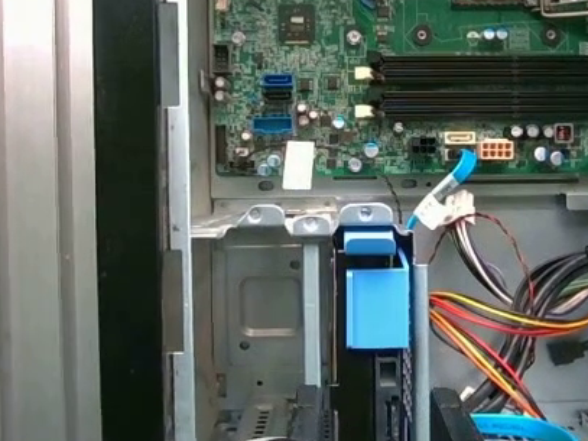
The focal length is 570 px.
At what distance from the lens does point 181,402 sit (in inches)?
7.24

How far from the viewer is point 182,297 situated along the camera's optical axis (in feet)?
0.597

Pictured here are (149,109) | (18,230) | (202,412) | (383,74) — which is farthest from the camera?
(18,230)

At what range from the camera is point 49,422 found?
36.4cm

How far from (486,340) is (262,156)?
161 millimetres

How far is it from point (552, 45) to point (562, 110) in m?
0.039

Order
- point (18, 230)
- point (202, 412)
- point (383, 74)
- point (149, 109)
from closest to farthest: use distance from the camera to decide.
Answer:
1. point (149, 109)
2. point (202, 412)
3. point (383, 74)
4. point (18, 230)

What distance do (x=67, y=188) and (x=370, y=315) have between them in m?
0.236

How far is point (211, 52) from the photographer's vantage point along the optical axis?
323 millimetres

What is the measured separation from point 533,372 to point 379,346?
0.201 metres

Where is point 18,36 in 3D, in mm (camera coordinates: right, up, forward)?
(-166, 111, 349)

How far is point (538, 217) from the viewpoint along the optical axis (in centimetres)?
33.4

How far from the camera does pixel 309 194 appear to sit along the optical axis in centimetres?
33.4

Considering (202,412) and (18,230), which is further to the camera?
(18,230)

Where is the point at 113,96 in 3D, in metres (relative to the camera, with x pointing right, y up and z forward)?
(-0.053, 0.037, 0.172)

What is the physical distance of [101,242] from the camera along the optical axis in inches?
6.87

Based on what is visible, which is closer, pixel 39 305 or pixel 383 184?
pixel 383 184

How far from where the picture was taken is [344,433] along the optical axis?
0.197 metres

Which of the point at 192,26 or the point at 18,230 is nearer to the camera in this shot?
the point at 192,26

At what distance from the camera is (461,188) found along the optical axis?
1.093 feet

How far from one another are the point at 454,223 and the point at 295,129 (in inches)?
4.16

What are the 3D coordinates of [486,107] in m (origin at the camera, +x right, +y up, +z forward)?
(0.109, 0.064, 0.313)

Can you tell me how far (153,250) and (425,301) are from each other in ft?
0.304
